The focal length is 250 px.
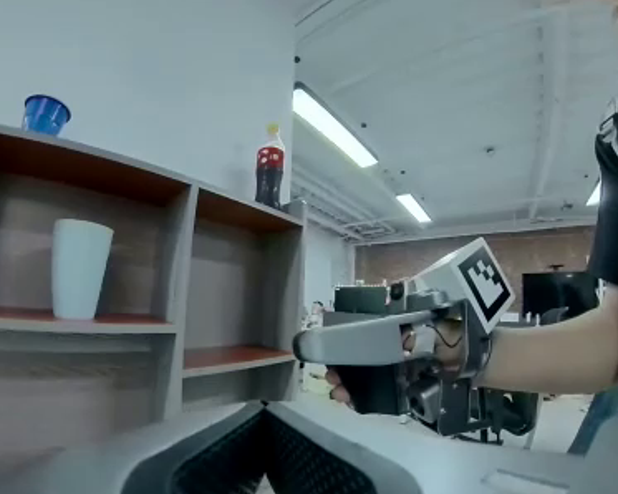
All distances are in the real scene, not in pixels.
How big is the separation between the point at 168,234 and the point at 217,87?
0.429m

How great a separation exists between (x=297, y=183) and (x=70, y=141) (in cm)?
350.2

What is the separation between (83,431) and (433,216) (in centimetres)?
543.2

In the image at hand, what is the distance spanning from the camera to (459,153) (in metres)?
2.830

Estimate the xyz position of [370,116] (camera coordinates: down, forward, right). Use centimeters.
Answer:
(-128.7, 240.8, 62.4)

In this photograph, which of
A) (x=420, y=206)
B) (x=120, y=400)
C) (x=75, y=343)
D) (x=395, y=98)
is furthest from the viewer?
(x=420, y=206)

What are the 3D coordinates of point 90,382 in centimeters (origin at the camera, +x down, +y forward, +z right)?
(20.8, 26.6, -34.2)

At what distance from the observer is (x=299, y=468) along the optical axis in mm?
71

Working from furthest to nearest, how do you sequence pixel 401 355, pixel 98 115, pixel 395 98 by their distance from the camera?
pixel 395 98, pixel 98 115, pixel 401 355

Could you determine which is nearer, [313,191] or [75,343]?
[75,343]

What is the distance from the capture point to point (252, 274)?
566 millimetres

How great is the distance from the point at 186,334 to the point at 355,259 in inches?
217.35

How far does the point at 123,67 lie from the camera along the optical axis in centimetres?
37.6

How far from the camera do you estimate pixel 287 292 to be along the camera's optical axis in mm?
527

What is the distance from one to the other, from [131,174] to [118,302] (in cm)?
21.1

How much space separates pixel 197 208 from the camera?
0.423 m

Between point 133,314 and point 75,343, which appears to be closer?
point 75,343

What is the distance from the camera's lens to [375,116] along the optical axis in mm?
2402

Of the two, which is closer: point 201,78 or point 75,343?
point 75,343

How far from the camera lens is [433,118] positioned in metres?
2.334

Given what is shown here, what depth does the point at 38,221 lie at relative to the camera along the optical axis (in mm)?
249

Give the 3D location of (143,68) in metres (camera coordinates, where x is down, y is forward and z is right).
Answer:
(-0.392, 0.408, -0.326)

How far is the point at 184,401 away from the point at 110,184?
42.3 cm
